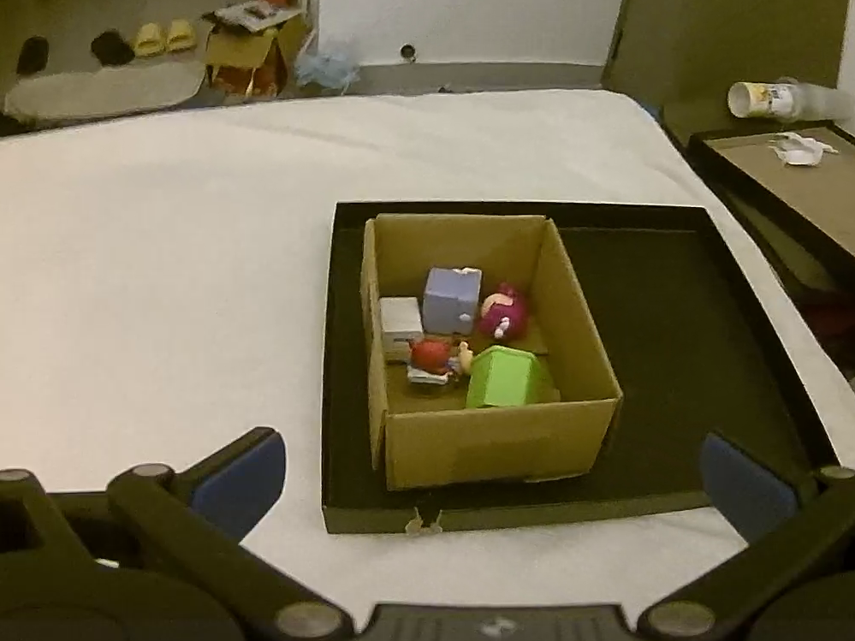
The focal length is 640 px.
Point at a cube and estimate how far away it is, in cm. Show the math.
Pixel: (450, 290)
Edges: (451, 269), (451, 334)
Size in pixels = 334 - 269 = 65 px
True size ~ 5.6 cm
Depth = focal length * true size / size in pixels = 640 * 5.6 / 65 = 55.1 cm
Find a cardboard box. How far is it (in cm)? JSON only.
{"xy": [426, 433], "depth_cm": 39.5}
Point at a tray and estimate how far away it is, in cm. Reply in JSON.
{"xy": [697, 359], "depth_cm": 59.5}
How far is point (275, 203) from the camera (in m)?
0.678
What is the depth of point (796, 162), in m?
0.953
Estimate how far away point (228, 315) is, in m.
0.550
